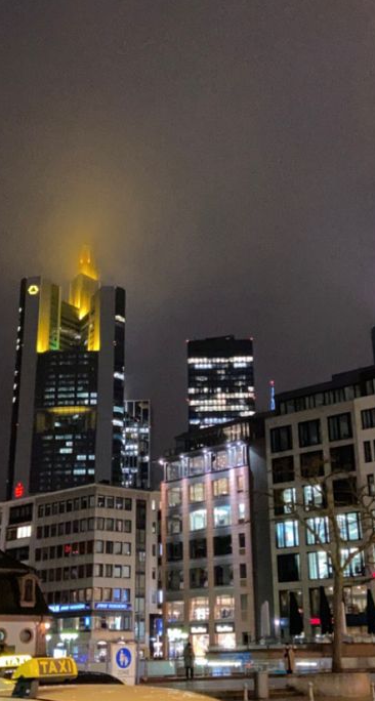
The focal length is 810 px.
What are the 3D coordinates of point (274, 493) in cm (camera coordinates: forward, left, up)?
(3885, -411, -679)

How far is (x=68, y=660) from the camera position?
6.95 metres

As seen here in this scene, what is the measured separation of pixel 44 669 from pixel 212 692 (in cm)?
2618

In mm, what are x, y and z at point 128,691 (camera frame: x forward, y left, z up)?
(5033, 357, -2069)

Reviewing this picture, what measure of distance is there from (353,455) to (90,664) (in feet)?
205

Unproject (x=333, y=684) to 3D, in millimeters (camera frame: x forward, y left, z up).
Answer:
(29328, -5185, -11832)

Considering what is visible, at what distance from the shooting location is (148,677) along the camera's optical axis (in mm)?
36248

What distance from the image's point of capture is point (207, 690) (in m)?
30.8

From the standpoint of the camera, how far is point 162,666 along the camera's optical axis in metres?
39.8

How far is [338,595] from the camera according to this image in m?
29.8

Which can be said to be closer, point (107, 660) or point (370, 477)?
point (107, 660)

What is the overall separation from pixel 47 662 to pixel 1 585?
59.0m

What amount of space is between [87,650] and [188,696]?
151 ft

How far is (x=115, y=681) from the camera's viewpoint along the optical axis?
20.4ft

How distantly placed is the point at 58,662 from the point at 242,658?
43.3 m

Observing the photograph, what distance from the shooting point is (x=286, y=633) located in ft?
264

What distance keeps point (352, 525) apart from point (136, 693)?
7391 cm

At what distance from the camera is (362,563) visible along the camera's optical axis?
75324mm

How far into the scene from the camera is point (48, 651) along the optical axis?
67.8 m
